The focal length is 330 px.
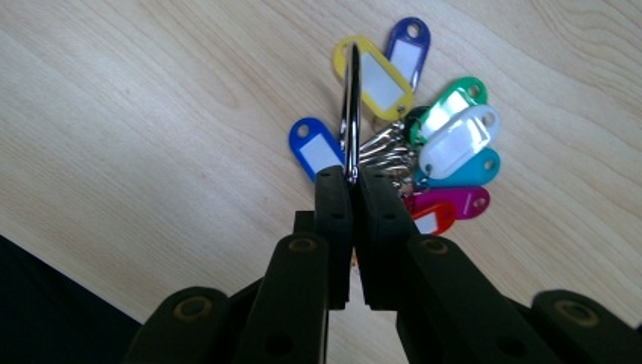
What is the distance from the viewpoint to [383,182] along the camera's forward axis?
0.332ft

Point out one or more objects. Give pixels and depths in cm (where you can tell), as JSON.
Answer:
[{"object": "pale wooden worktop", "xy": [152, 114], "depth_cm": 16.5}, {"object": "large metal key ring", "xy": [350, 106]}]

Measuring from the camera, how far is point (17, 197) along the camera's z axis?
6.71 inches

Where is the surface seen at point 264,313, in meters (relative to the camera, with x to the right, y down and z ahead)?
(-0.009, 0.022, 0.055)

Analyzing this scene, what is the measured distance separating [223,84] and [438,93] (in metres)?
0.11

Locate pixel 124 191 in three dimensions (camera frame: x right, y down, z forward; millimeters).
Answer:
(-103, 5, 173)

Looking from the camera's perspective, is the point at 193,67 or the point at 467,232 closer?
the point at 193,67

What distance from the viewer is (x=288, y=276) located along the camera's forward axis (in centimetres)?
6.4

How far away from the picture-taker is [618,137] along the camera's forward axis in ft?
0.59

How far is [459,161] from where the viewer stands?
0.16 meters

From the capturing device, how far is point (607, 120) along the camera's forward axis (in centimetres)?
17.8

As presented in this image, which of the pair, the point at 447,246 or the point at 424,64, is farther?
the point at 424,64

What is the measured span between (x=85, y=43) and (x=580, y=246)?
0.29 meters

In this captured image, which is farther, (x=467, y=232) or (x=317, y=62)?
(x=467, y=232)

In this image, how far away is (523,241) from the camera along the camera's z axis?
0.19 metres

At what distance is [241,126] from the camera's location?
0.552 ft

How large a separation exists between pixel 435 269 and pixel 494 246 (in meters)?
0.15

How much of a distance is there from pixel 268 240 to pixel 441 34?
0.459ft
